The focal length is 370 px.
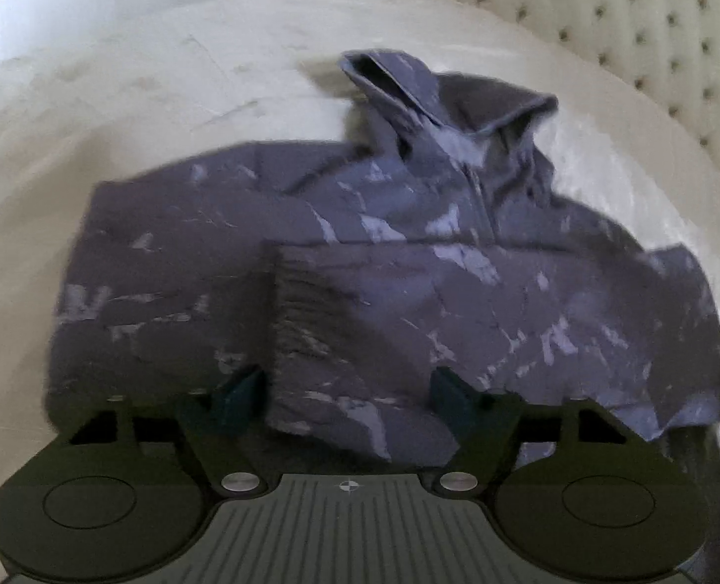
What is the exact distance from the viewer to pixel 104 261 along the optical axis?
0.494 ft

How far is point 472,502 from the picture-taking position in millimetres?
55

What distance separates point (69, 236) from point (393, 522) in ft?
0.710

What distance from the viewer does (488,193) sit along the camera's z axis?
0.284m

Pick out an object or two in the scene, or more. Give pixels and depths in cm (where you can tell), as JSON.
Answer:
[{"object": "ribbed cuff", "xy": [298, 305], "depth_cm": 16.5}, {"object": "cream tufted headboard", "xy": [650, 57]}, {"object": "white bed", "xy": [130, 122], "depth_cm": 23.7}]

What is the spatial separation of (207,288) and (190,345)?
0.108 ft

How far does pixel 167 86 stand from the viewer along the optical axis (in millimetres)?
280

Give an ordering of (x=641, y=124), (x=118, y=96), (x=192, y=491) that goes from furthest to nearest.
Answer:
(x=641, y=124)
(x=118, y=96)
(x=192, y=491)

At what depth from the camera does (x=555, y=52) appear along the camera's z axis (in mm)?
778

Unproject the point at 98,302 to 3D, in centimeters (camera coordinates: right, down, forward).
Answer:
(-11.7, 0.5, 13.6)

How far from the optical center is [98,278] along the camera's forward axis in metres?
0.143

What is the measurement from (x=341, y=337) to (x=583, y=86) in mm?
905

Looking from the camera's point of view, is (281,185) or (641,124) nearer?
(281,185)

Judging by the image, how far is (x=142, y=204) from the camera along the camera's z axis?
0.603 ft

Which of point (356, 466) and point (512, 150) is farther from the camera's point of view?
point (512, 150)

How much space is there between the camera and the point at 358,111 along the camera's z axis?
1.045 feet

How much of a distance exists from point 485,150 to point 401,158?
0.104 m

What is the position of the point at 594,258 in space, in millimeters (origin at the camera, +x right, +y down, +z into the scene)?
(192, -27, 258)
